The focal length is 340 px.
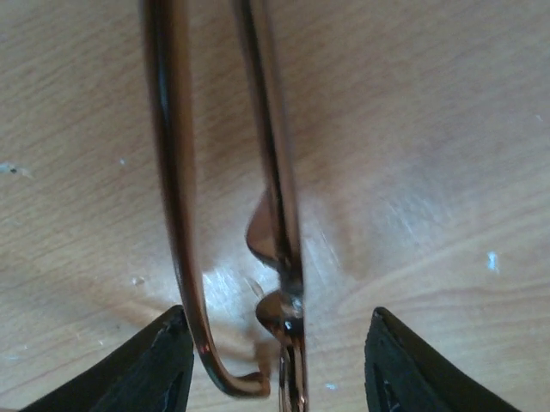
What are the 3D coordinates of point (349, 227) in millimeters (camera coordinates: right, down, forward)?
(22, 7, 98)

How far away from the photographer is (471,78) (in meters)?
0.080

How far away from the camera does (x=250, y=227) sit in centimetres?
9.8

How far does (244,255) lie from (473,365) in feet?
0.324

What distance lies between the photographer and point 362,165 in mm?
90

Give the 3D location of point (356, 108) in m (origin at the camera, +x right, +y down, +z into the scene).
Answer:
(0.020, -0.024, 0.083)

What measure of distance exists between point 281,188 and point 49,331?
10.1 centimetres

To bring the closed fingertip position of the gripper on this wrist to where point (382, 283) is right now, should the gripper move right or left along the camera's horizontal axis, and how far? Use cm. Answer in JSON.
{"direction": "right", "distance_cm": 3.3}

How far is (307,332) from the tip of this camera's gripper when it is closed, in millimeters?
28

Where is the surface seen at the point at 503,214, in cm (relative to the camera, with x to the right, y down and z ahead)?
(6.6, 0.3, 9.6)

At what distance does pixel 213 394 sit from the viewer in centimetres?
13.6

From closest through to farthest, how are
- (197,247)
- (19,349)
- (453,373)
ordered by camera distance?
(453,373)
(197,247)
(19,349)

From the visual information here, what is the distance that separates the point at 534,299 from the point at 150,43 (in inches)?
5.45

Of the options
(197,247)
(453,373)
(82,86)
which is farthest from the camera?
(197,247)

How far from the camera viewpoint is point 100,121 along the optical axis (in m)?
0.085

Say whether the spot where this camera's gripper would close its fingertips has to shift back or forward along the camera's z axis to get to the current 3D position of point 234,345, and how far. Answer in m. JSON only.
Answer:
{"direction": "forward", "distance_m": 0.027}

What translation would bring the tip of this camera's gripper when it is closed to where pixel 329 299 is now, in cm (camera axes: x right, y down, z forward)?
(1.7, -0.1, 1.5)

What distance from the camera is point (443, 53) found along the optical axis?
7.7cm

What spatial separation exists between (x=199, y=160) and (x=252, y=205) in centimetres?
1.9

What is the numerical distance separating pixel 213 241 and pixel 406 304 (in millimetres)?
67

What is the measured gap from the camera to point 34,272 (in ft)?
0.353

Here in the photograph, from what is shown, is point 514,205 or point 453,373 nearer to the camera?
point 453,373

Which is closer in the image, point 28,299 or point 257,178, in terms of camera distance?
point 257,178

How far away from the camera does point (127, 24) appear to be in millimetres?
75

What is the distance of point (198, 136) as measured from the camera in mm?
87

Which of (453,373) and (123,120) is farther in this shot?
(123,120)

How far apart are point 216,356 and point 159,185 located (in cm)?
6.5
